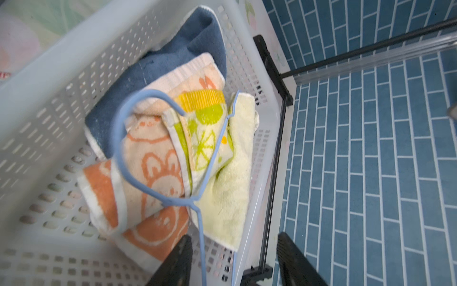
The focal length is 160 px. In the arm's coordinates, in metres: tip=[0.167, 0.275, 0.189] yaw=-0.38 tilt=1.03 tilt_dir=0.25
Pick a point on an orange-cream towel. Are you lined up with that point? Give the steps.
Orange-cream towel: at (149, 167)
Spot straight below the gripper: (150, 208)
Error right in the picture ≈ -0.004 m
Error up in the picture ≈ 0.036 m
Picture right, in the arm's axes = (cos(yaw), sin(yaw)) = (cos(-0.38), sin(-0.38)) = (0.929, -0.371)
Picture up, in the arm's axes = (-sin(yaw), cos(yaw)) = (0.371, 0.929)
Move = error right × picture right + error up × picture up = -0.004 × (0.929, -0.371) + 0.036 × (0.371, 0.929) = (0.010, 0.035) m
Goal = tip + move = (0.167, 0.275) + (0.010, 0.035) = (0.177, 0.310) m
Length of the move = √(0.010² + 0.035²) = 0.036 m
Lined up (within 0.02 m)? 0.036 ≥ 0.02, so no
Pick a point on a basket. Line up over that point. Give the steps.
Basket: at (49, 99)
Spot straight below the gripper: (150, 208)
Error right in the picture ≈ -0.070 m
Error up in the picture ≈ 0.075 m
Picture right, in the arm's axes = (cos(yaw), sin(yaw)) = (cos(-0.38), sin(-0.38)) = (0.929, -0.371)
Picture up, in the arm's axes = (-sin(yaw), cos(yaw)) = (0.371, 0.929)
Move = error right × picture right + error up × picture up = -0.070 × (0.929, -0.371) + 0.075 × (0.371, 0.929) = (-0.037, 0.096) m
Goal = tip + move = (0.167, 0.275) + (-0.037, 0.096) = (0.130, 0.371) m
Length of the move = √((-0.037)² + 0.096²) = 0.103 m
Lined up before the move (within 0.02 m)? 0.103 ≥ 0.02, so no
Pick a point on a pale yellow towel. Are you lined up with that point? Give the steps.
Pale yellow towel: at (230, 173)
Spot straight below the gripper: (150, 208)
Error right in the picture ≈ 0.113 m
Error up in the picture ≈ 0.025 m
Picture right, in the arm's axes = (cos(yaw), sin(yaw)) = (cos(-0.38), sin(-0.38)) = (0.929, -0.371)
Picture up, in the arm's axes = (-sin(yaw), cos(yaw)) = (0.371, 0.929)
Move = error right × picture right + error up × picture up = 0.113 × (0.929, -0.371) + 0.025 × (0.371, 0.929) = (0.114, -0.019) m
Goal = tip + move = (0.167, 0.275) + (0.114, -0.019) = (0.281, 0.256) m
Length of the move = √(0.114² + (-0.019)²) = 0.116 m
Lined up (within 0.02 m)? 0.116 ≥ 0.02, so no
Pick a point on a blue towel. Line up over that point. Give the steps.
Blue towel: at (173, 57)
Spot straight below the gripper: (150, 208)
Error right in the picture ≈ 0.036 m
Error up in the picture ≈ 0.167 m
Picture right, in the arm's axes = (cos(yaw), sin(yaw)) = (cos(-0.38), sin(-0.38)) = (0.929, -0.371)
Picture up, in the arm's axes = (-sin(yaw), cos(yaw)) = (0.371, 0.929)
Move = error right × picture right + error up × picture up = 0.036 × (0.929, -0.371) + 0.167 × (0.371, 0.929) = (0.095, 0.142) m
Goal = tip + move = (0.167, 0.275) + (0.095, 0.142) = (0.262, 0.417) m
Length of the move = √(0.095² + 0.142²) = 0.171 m
Lined up before the move (within 0.02 m)? 0.171 ≥ 0.02, so no
